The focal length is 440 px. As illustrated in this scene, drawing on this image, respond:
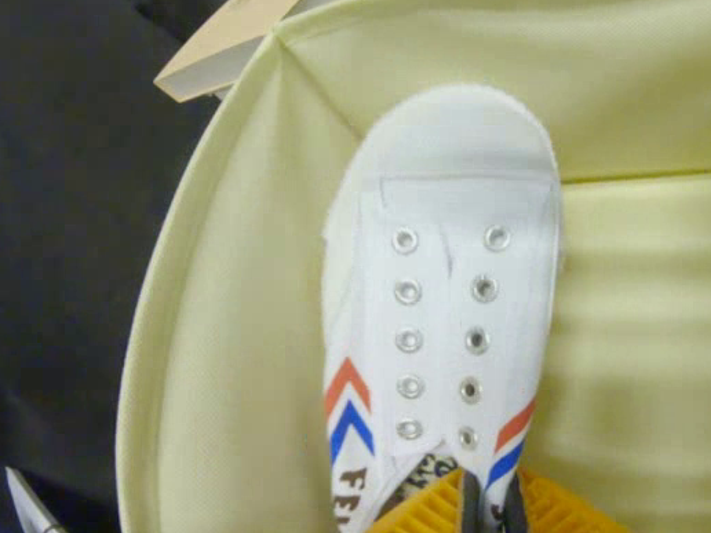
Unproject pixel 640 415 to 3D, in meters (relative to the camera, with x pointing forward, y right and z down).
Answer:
(0.161, 0.125, 0.080)

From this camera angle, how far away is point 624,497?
0.15 metres

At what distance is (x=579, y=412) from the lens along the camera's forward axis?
17.8cm

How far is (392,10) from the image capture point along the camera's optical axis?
4.54 inches

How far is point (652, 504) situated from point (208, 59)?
0.41m

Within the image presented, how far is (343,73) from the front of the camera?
15.0cm

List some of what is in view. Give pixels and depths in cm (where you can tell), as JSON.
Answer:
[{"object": "white canvas shoe", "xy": [442, 310]}, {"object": "tan book", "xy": [277, 0], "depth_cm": 27.5}]

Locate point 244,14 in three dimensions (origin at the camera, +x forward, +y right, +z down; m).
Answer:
(0.298, -0.111, -0.228)

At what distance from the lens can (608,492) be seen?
0.15 metres

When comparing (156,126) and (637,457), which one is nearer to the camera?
(637,457)

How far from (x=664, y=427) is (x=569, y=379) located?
0.06 meters

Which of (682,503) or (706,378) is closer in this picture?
(682,503)

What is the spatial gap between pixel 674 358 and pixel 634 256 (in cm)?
6.6

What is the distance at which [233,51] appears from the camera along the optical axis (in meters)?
0.27

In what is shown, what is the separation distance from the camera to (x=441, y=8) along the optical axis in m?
0.11

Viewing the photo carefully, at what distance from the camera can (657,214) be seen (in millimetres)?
198

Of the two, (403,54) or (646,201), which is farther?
(646,201)

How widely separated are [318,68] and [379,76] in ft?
0.07
